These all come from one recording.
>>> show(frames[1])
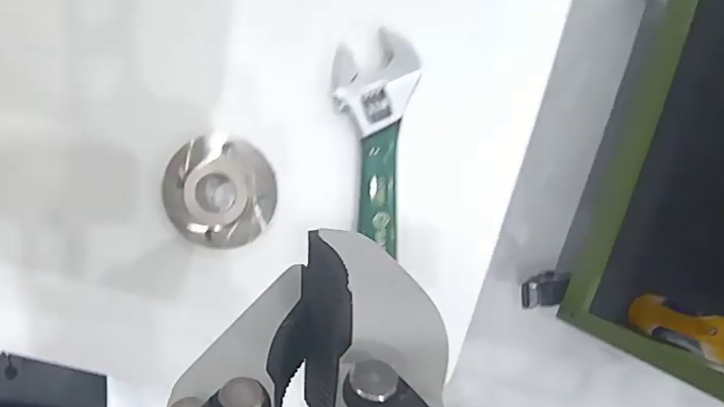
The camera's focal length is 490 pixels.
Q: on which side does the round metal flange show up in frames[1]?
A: left
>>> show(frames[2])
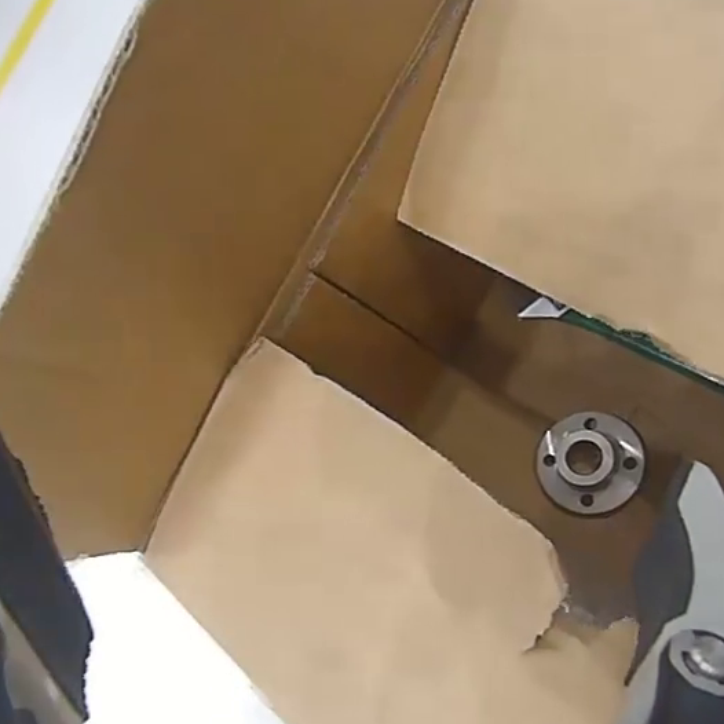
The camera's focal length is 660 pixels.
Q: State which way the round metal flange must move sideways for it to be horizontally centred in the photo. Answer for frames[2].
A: left
